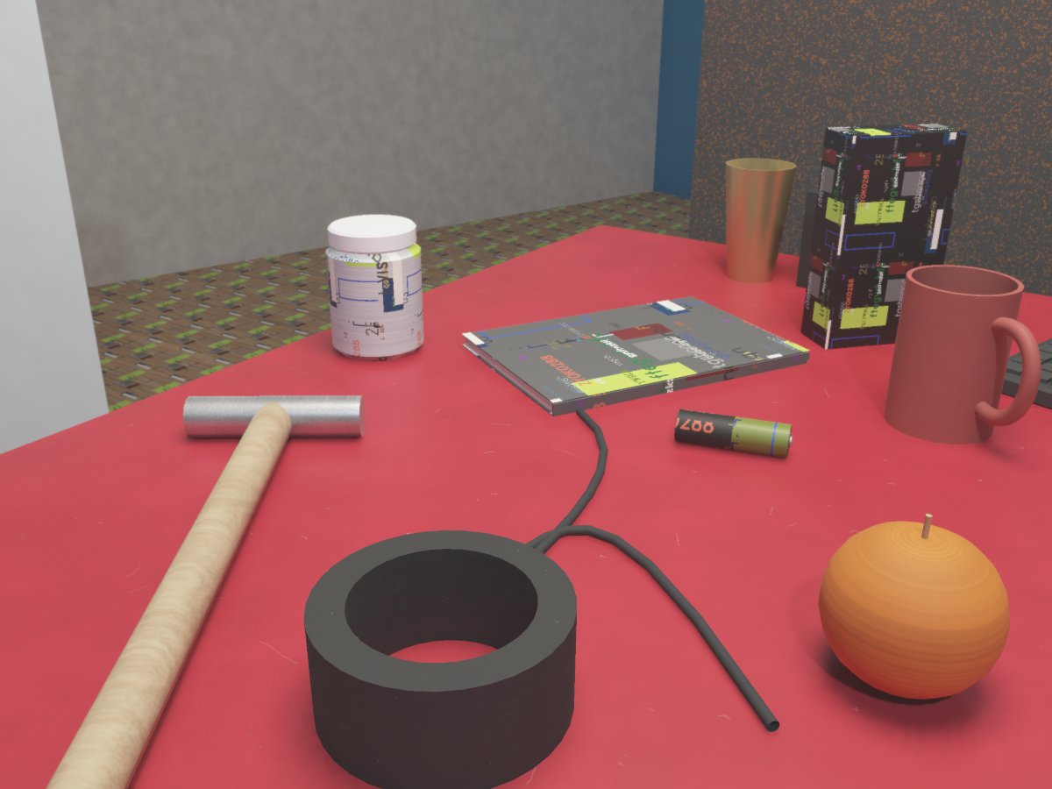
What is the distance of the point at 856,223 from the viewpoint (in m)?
0.747

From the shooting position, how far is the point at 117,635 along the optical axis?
0.444 m

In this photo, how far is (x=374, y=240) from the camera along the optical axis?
717 mm

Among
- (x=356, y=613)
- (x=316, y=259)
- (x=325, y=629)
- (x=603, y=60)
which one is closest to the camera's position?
(x=325, y=629)

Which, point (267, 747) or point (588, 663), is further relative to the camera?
point (588, 663)

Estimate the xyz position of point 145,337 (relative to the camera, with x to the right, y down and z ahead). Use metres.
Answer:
(-1.227, -0.183, 3.174)

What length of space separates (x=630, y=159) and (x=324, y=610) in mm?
5006

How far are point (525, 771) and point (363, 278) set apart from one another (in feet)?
1.441

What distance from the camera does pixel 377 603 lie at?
0.417 meters

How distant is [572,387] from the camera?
68.6 cm

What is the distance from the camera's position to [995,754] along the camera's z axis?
37.9 centimetres

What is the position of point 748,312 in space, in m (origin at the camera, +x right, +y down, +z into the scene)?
(0.197, -0.073, 0.871)

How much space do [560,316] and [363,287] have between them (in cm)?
20.0

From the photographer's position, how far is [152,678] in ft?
1.258

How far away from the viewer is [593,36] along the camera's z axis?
187.43 inches

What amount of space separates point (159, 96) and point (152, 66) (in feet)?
0.355

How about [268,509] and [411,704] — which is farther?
[268,509]
